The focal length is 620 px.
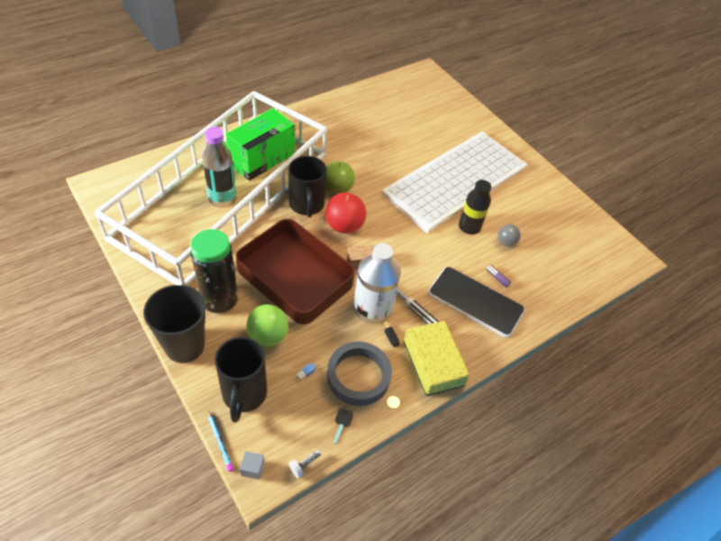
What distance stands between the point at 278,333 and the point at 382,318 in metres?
0.18

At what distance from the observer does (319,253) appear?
44.26 inches

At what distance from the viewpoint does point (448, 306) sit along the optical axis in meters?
1.08

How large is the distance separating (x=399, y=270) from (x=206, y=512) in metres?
1.01

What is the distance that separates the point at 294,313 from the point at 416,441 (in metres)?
0.91

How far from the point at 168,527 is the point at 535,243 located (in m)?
1.16

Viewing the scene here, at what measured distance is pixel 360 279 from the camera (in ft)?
3.21

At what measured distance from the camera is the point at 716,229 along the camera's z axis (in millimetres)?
2409

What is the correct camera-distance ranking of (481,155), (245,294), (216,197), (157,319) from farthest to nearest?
(481,155) → (216,197) → (245,294) → (157,319)

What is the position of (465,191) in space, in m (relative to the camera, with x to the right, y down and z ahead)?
(0.209, -0.157, 1.234)

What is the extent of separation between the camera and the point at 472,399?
1.88 meters

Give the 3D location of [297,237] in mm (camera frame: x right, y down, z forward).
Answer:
(-116, -61, 1143)

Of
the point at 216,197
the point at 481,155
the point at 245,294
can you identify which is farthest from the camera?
the point at 481,155

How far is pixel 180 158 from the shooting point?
1248 mm

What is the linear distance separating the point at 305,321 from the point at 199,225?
0.29 meters

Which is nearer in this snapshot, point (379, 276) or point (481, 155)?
point (379, 276)

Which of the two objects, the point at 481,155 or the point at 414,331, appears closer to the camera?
the point at 414,331

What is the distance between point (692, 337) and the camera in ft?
6.84

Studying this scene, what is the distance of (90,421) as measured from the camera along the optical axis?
1736 mm

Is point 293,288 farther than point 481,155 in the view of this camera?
No

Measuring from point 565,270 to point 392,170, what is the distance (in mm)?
396

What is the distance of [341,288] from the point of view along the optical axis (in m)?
1.05

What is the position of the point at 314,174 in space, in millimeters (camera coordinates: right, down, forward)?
(-87, -184, 1185)
